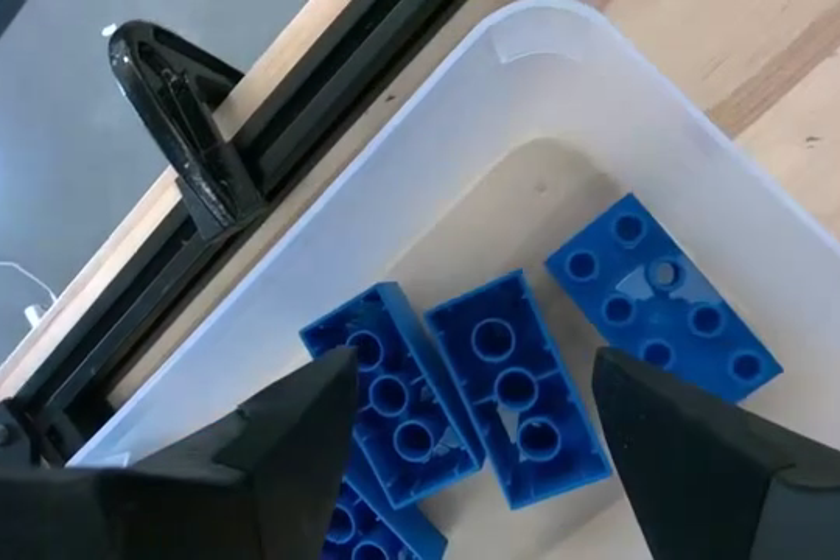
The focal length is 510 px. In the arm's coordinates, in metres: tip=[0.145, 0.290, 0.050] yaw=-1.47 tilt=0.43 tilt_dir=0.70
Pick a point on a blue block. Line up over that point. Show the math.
Blue block: pixel (495, 344)
Where the gripper would land: (509, 347)
Error right in the picture ≈ -0.005 m
Error up in the picture ≈ 0.001 m
Picture right, in the arm's axes = (cos(yaw), sin(yaw)) = (cos(-1.47), sin(-1.47)) = (0.101, -0.995)
Picture up, in the arm's axes = (-sin(yaw), cos(yaw)) = (0.995, 0.101)
Move = error right * picture right + error up * picture up = -0.005 * (0.101, -0.995) + 0.001 * (0.995, 0.101) = (0.000, 0.005) m
Goal = tip + move = (0.145, 0.290) + (0.000, 0.005) = (0.145, 0.295) m
Distance to move = sqrt(0.000^2 + 0.005^2) = 0.005 m
Lined up before moving (within 0.02 m)? 0.005 < 0.02, so yes
